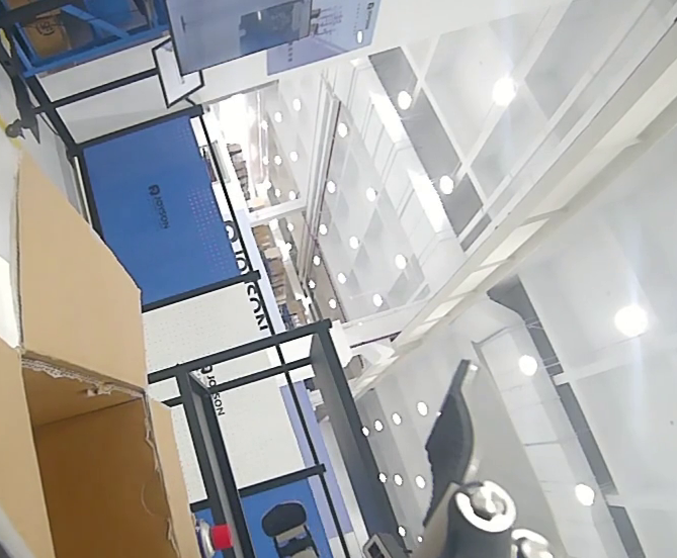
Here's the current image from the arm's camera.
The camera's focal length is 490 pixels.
[INFO] distance between the surface at (119, 382) and the box at (80, 451) (feet): 0.4
[INFO] nearer the camera, the surface at (119, 382) or the surface at (625, 9): surface at (119, 382)
[INFO] far object the surface at (608, 306) vs the box at (80, 451): surface at (608, 306)
